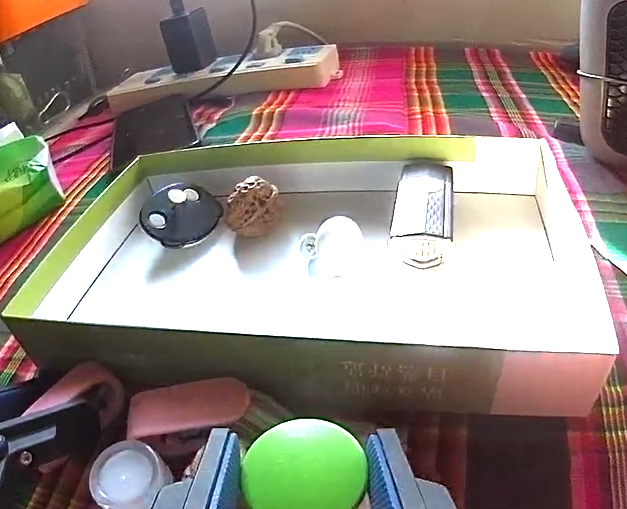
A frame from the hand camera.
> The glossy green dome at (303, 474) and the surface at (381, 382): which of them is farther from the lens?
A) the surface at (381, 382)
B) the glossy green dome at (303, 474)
A)
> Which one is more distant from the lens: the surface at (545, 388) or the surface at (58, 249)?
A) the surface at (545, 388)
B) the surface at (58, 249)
B)
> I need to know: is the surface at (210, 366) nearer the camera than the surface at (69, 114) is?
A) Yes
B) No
A)
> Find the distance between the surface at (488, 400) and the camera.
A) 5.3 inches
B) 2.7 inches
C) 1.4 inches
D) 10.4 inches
A)
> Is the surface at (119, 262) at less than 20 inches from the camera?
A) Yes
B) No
A)
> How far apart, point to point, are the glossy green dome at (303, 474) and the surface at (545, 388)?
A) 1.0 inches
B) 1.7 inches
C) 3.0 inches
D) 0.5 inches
C)
